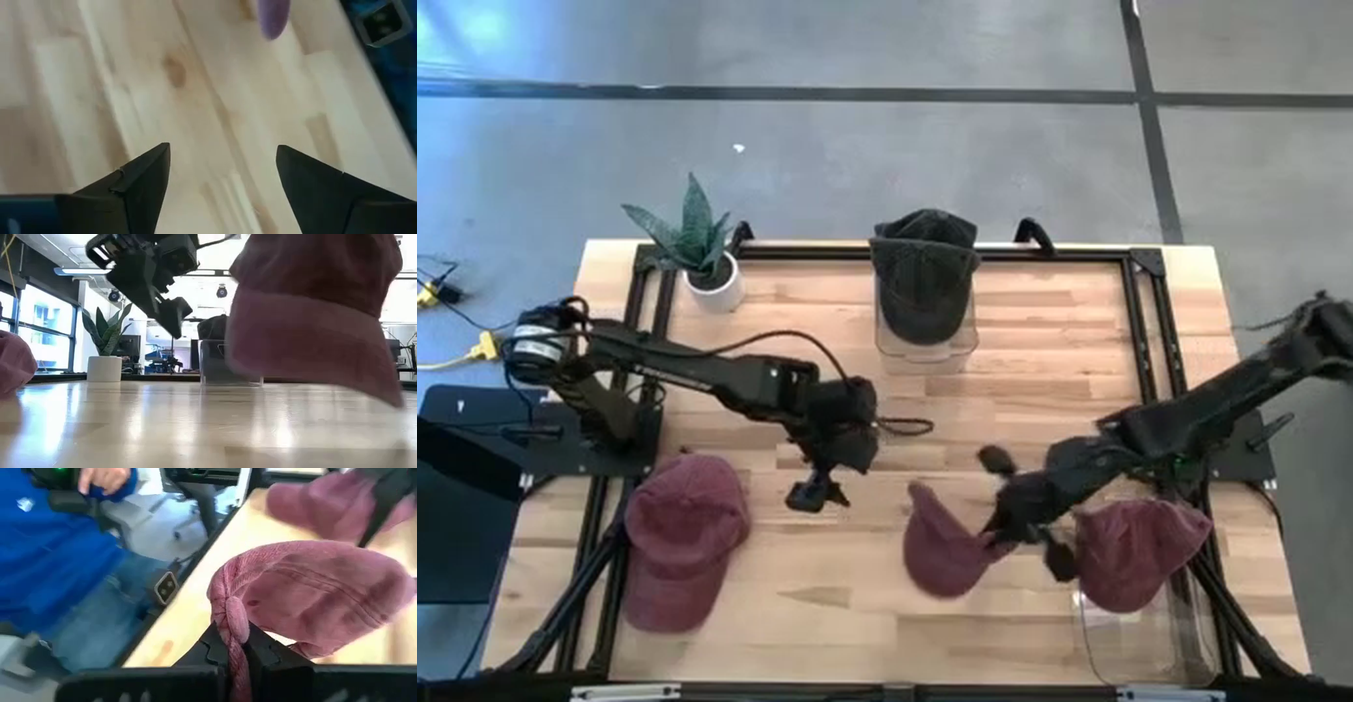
How far back from pixel (39,140) is pixel (192,60) along the optical axis?
4.8 cm

Measure how far pixel (241,102) and the pale wooden table at (215,111) are from each other.
3.0 cm

Does the camera see the pale wooden table at (215,111) from a shorter distance than pixel (161,151)? Reply YES or NO.
NO

Tell me the distance from the viewpoint to pixel (241,102).
21.8 cm

Give an estimate of the distance between pixel (192,60) and pixel (161,151).
14.1 cm

